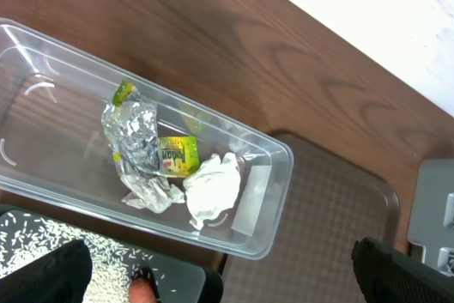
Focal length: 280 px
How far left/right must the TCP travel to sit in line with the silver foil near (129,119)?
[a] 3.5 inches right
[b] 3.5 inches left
[b] 3.5 inches left
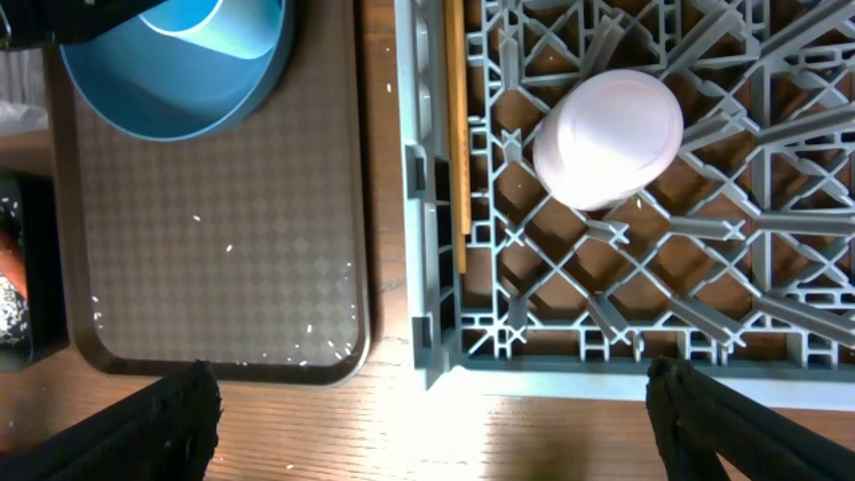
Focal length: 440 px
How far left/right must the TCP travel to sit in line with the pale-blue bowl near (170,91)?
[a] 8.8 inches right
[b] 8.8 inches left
[b] 8.8 inches left
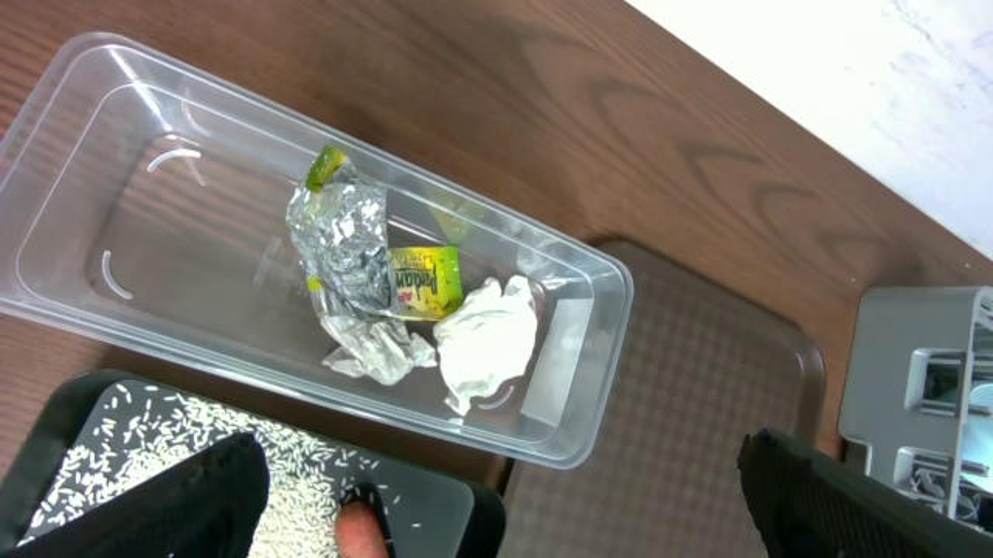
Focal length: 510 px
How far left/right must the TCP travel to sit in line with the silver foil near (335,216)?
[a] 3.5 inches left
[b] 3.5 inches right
[a] 3.5 inches left
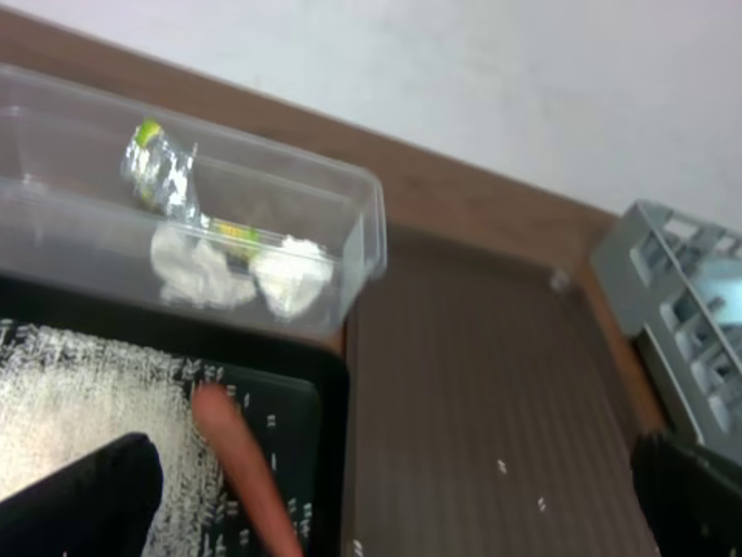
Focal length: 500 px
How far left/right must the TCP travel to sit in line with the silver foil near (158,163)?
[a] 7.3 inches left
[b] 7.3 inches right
[a] 7.3 inches left
